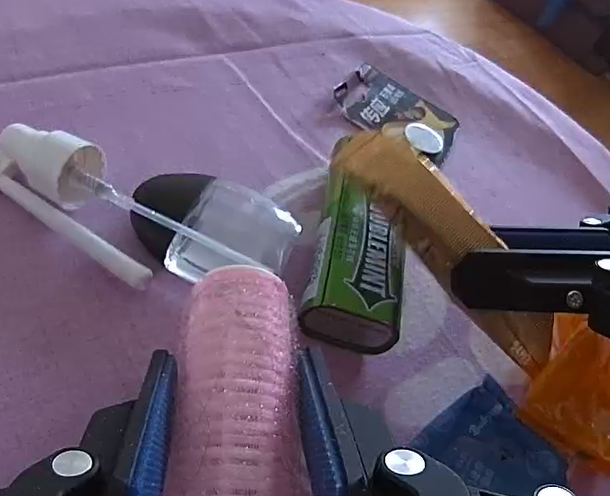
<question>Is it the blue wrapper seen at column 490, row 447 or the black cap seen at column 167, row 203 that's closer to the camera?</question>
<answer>The blue wrapper.</answer>
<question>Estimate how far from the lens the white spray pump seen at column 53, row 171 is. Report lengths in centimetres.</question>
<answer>~14.7 cm.</answer>
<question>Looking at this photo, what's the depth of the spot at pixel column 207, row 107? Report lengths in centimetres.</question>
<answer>~20.9 cm.</answer>
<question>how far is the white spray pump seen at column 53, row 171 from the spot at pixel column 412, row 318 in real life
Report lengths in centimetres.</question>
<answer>~13.2 cm.</answer>
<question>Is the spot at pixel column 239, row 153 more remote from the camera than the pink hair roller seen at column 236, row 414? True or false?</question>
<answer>True.</answer>
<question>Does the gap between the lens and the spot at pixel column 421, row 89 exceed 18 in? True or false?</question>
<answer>False.</answer>
